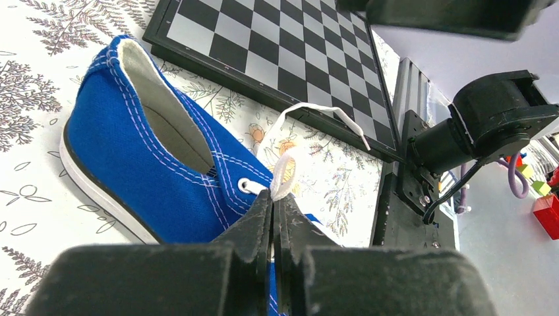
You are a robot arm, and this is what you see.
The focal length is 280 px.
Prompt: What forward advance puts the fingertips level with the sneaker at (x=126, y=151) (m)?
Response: It's 0.009m.

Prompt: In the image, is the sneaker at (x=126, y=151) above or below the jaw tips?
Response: The sneaker at (x=126, y=151) appears above the jaw tips in the image.

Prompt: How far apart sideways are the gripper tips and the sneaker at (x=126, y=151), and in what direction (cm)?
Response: Something like 7.3cm to the left.

